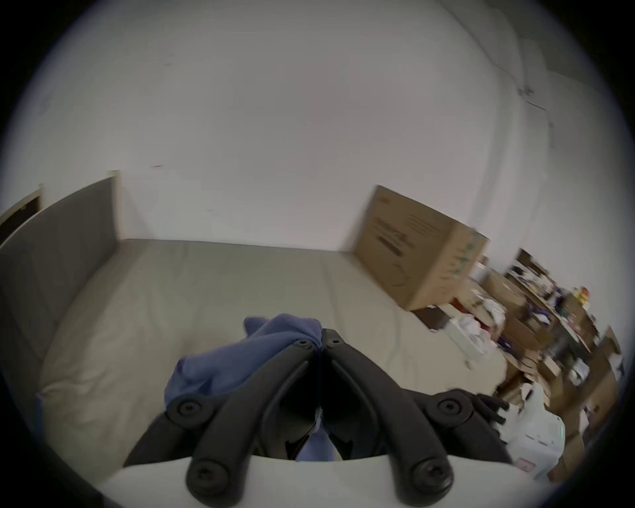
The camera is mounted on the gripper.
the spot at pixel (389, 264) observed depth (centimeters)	99
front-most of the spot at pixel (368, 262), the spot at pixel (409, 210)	spot at pixel (409, 210)
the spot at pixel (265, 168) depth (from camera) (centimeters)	84
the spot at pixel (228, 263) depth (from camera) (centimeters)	83
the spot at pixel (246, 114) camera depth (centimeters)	68
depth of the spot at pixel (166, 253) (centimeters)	74
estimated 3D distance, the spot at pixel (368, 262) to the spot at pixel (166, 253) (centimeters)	114
